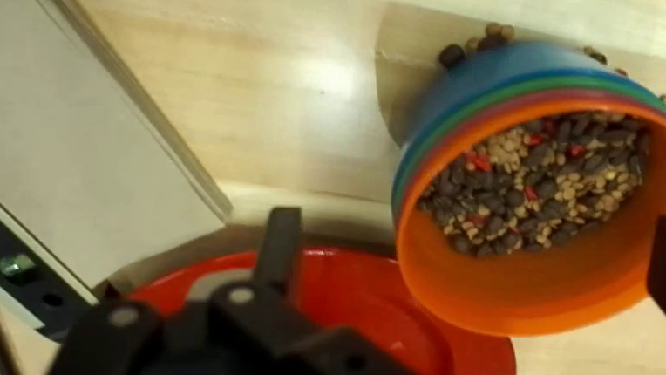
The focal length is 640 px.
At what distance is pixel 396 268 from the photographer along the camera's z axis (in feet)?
1.036

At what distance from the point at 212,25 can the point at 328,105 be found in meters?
0.060

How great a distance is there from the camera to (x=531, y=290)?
0.285 meters

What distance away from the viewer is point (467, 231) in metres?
0.287

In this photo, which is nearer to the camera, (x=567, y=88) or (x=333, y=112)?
(x=567, y=88)

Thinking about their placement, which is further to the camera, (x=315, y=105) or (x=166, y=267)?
(x=166, y=267)

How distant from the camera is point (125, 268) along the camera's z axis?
33.5 cm

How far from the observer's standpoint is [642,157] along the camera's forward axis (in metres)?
0.257

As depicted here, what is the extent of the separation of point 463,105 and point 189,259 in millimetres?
177

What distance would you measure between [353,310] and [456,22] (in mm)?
180

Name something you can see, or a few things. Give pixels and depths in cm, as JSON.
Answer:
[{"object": "red plate", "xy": [370, 295], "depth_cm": 35.6}]

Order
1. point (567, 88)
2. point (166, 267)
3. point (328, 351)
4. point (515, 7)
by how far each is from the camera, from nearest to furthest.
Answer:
point (328, 351) → point (567, 88) → point (515, 7) → point (166, 267)

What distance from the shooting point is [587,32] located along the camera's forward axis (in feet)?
0.857

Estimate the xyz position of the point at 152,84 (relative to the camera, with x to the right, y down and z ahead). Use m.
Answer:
(-0.076, -0.044, 0.273)

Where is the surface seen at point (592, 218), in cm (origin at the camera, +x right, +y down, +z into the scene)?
(11.6, 1.4, 28.1)

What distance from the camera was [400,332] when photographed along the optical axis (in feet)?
1.256

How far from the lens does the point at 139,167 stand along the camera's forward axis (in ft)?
0.935

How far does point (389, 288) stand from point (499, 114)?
0.157 m
